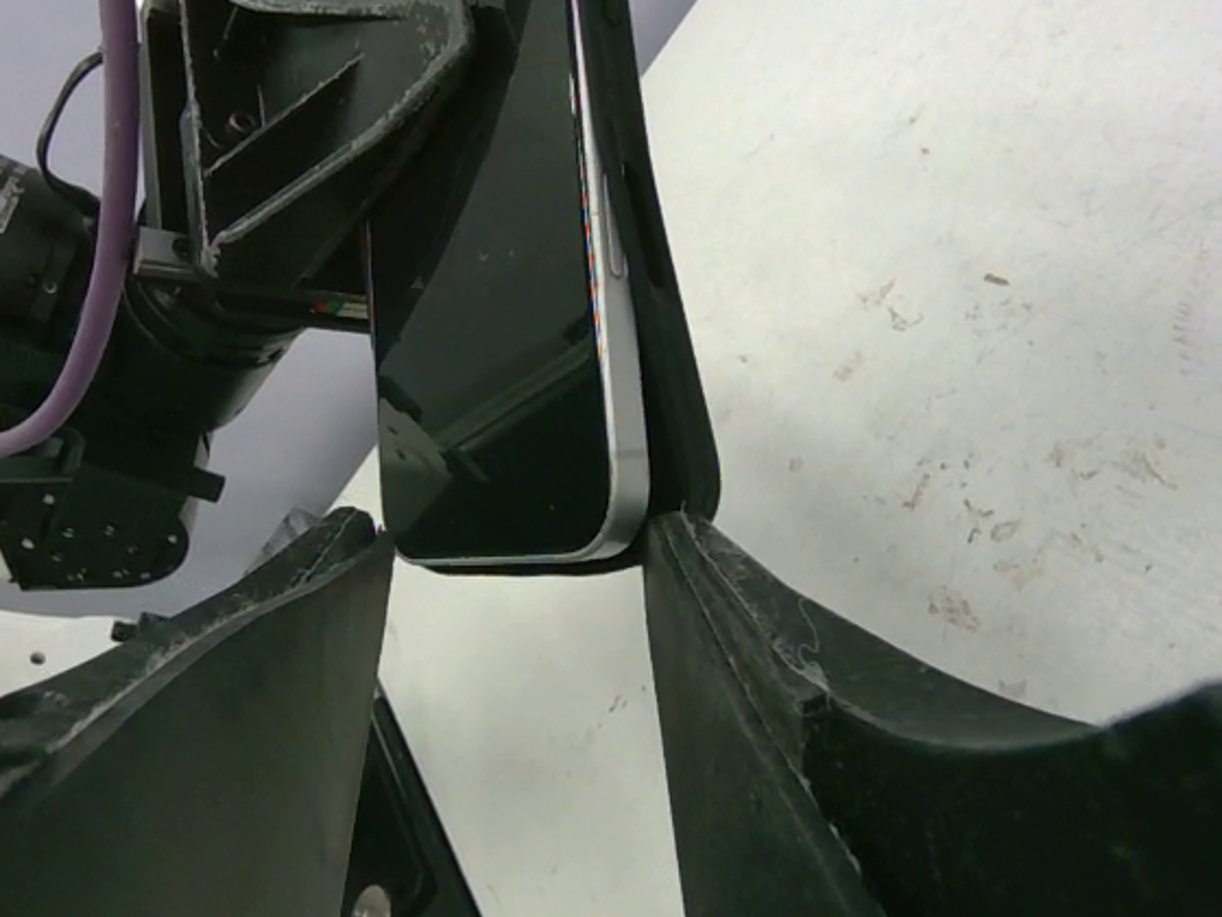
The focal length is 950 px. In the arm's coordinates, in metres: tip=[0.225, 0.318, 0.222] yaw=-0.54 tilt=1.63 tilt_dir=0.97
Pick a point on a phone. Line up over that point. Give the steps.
Phone: pixel (500, 295)
Where the gripper would land: (523, 532)
Offset right in the picture ≈ 0.012 m (measured parallel to the ground, though from here the point appears left of the landing spot)
Offset up in the picture ≈ 0.032 m
Picture right, in the arm's axes = (cos(yaw), sin(yaw)) = (cos(-0.54), sin(-0.54)) = (0.858, -0.514)
Picture up, in the arm's axes = (-sin(yaw), cos(yaw)) = (0.514, 0.858)
Move = offset right · picture right + offset up · picture up = 0.012 · (0.858, -0.514) + 0.032 · (0.514, 0.858) = (0.027, 0.021) m
Target = tip + move = (0.225, 0.318) + (0.027, 0.021) = (0.252, 0.339) m
Length of the move = √(0.027² + 0.021²) = 0.034 m
Already lined up (within 0.02 m)? 0.034 ≥ 0.02, so no
